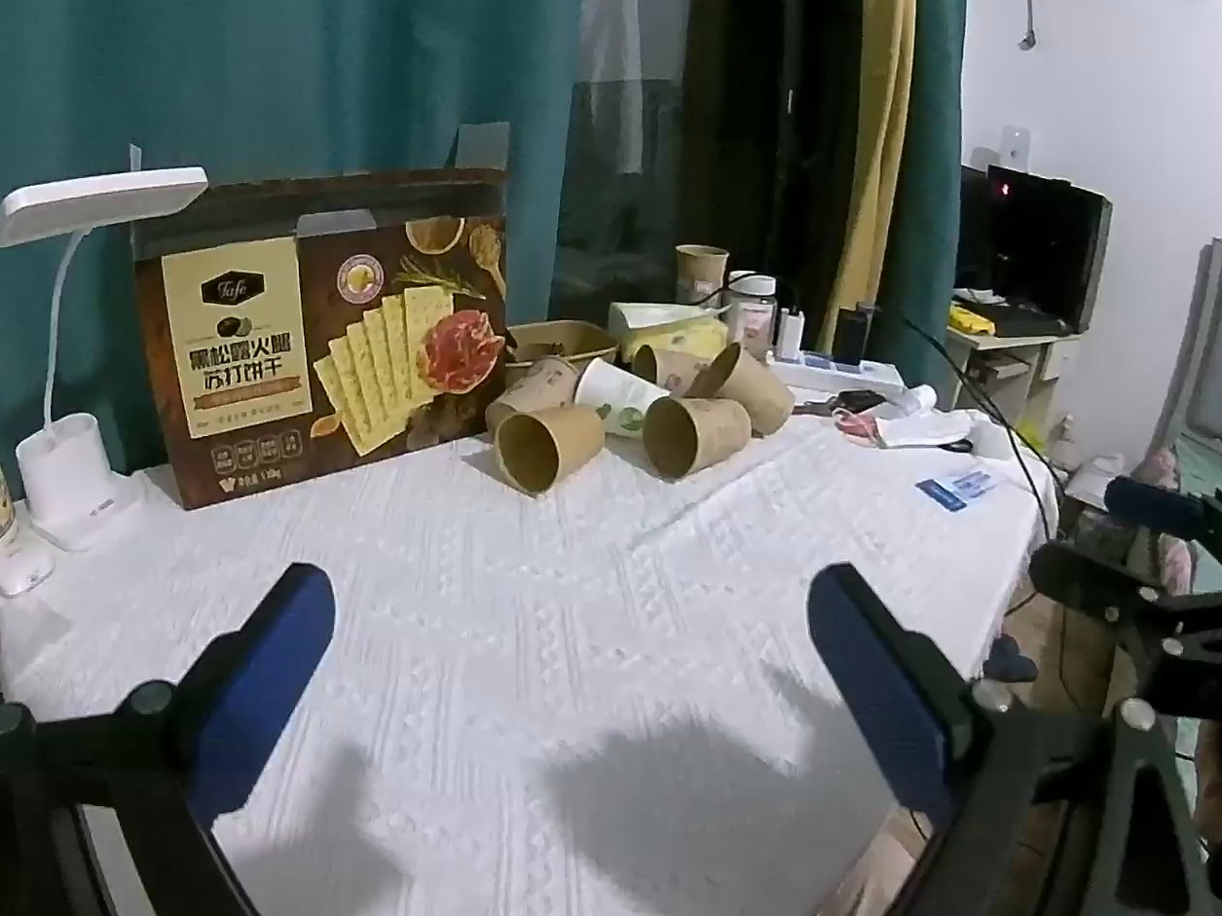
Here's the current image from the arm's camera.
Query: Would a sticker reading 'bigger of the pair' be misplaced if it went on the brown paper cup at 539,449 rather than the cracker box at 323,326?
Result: yes
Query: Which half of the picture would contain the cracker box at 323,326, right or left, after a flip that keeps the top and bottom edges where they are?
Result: right
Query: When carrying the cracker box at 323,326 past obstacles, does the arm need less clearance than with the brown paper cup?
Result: no
